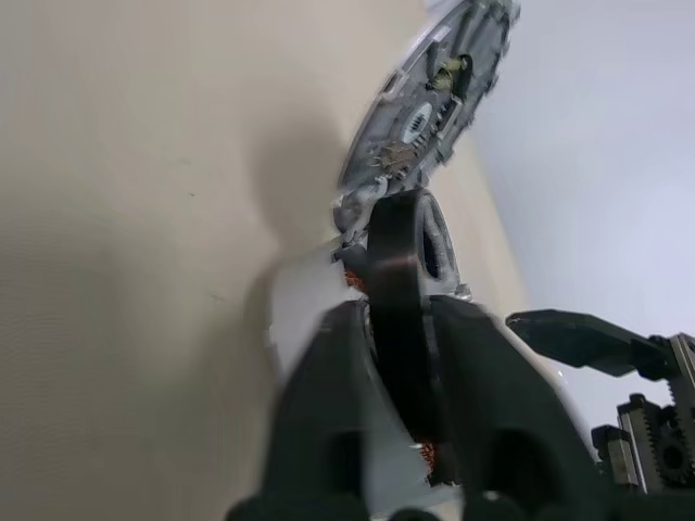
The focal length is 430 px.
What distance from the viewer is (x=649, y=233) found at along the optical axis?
2.227 ft

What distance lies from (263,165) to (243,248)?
39 millimetres

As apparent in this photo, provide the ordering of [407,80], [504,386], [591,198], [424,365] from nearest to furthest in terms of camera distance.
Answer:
[504,386] → [424,365] → [407,80] → [591,198]

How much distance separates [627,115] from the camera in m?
0.693

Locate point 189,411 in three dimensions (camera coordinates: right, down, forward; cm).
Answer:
(-4.1, 3.8, 11.0)

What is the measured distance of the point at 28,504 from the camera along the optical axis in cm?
7.7

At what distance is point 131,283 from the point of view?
106 millimetres

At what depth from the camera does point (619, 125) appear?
2.288ft

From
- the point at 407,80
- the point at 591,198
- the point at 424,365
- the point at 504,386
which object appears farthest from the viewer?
the point at 591,198

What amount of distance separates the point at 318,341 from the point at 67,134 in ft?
0.254

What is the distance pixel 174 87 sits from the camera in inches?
5.30

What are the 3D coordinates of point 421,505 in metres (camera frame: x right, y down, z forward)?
(0.020, 0.064, 0.113)

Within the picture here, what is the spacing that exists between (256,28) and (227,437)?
0.168m

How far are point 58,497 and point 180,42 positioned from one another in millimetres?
134

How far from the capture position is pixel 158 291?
11.2cm

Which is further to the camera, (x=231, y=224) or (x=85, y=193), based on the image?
(x=231, y=224)

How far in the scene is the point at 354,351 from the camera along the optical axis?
3.27 inches

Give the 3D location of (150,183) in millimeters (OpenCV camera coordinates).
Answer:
(-54, -22, 118)

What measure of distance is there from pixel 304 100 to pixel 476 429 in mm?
181

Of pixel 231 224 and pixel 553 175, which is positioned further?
pixel 553 175

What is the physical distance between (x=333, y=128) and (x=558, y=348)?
0.158 meters

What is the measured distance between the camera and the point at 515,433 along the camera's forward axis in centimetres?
6.5

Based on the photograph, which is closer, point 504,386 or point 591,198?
point 504,386
